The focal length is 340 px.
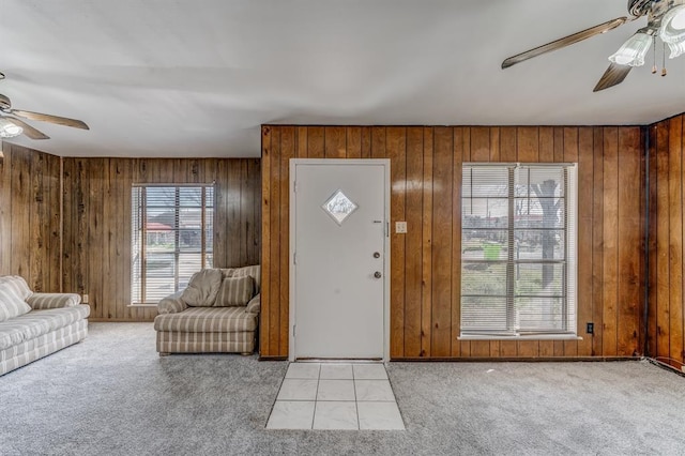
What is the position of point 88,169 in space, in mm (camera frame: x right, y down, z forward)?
(-3727, -855, 5059)

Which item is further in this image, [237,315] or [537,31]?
[237,315]

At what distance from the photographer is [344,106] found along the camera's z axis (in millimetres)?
3004

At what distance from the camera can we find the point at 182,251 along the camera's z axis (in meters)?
5.05

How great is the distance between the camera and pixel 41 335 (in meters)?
3.55

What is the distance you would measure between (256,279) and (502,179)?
3.20 metres

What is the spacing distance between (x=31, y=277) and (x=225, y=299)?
2.70 m

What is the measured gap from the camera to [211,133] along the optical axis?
3.82 metres

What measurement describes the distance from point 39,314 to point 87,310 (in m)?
0.48

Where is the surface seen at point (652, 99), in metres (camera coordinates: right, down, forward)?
(2.54, -1.06, 2.83)

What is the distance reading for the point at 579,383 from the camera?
3.06 meters

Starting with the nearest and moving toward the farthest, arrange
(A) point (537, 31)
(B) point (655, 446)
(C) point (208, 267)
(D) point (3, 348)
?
1. (A) point (537, 31)
2. (B) point (655, 446)
3. (D) point (3, 348)
4. (C) point (208, 267)

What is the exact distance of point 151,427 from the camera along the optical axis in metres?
2.36

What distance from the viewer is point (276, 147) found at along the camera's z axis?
139 inches

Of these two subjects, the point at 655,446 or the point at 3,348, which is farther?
the point at 3,348

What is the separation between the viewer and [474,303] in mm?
3572

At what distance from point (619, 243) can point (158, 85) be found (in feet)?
14.8

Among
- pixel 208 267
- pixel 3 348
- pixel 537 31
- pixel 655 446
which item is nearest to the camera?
pixel 537 31

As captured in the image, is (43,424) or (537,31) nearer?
(537,31)

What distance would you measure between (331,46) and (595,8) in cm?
132

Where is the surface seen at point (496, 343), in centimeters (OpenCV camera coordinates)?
(159, 119, 356)

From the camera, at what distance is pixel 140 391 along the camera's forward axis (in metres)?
2.88

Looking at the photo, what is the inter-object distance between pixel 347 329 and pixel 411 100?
2.26 m
